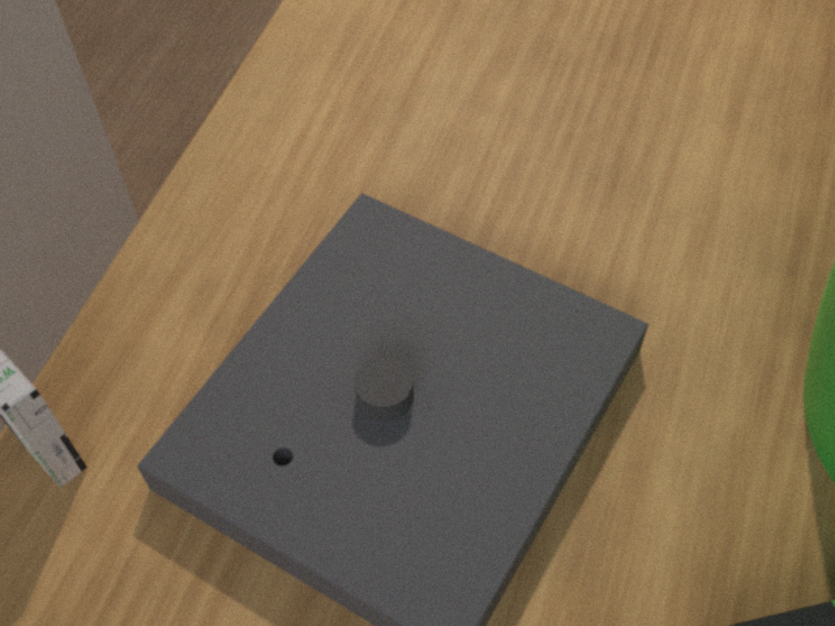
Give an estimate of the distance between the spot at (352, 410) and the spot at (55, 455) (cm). 12.2 cm.
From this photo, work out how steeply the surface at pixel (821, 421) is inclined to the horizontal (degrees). 80°.
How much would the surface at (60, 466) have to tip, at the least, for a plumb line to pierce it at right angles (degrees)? 90°.
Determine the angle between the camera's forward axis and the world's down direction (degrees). 34°.
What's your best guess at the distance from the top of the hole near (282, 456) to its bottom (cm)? 0.9 cm.
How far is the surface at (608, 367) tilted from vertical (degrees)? 90°.
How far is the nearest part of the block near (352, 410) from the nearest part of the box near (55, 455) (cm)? 3.0 cm.
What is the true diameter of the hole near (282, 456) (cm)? 0.8 cm.
